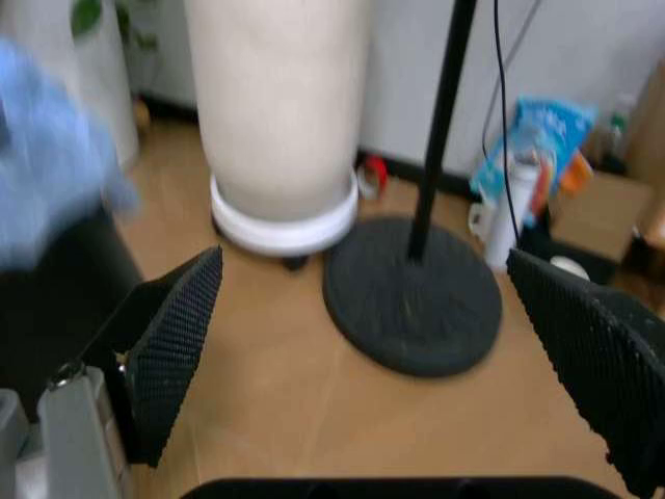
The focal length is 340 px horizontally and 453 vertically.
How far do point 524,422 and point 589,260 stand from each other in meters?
0.390

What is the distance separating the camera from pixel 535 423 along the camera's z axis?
2.058 ft

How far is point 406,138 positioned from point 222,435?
89.8 cm

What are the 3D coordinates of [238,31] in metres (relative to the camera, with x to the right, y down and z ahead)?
(-0.165, -0.300, 0.604)

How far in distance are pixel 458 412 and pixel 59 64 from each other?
119.2cm

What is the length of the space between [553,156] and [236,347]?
2.842 feet

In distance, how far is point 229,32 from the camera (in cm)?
61.1

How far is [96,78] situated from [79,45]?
3.02 inches

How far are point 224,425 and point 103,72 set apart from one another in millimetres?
901

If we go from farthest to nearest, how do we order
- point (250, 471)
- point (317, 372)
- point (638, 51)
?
point (638, 51)
point (317, 372)
point (250, 471)

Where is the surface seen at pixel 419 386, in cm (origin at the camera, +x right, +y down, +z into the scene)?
(18.0, 20.1, 66.9)

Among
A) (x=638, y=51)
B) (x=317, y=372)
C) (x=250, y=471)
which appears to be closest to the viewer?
(x=250, y=471)

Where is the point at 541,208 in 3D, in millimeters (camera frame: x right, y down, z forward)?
(551, -85, 859)

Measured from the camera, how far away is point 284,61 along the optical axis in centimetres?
62.0

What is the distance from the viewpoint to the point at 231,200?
0.818 metres

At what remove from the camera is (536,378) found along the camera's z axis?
0.693 meters

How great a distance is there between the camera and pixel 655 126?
2.537 ft

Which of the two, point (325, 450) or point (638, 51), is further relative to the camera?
point (638, 51)

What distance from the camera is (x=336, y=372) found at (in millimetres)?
678

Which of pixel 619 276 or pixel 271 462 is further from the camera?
pixel 619 276

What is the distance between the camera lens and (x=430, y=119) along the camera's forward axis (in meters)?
1.093

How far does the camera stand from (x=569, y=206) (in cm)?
77.7
